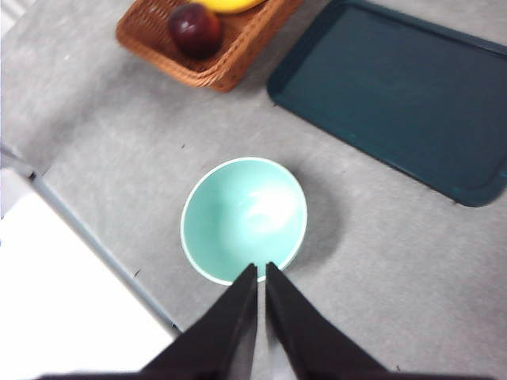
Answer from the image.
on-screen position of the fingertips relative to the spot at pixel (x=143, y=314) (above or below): above
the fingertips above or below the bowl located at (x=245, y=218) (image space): below
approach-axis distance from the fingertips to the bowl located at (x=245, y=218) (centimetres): 23.7
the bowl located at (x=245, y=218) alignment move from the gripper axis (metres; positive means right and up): [-0.016, -0.094]
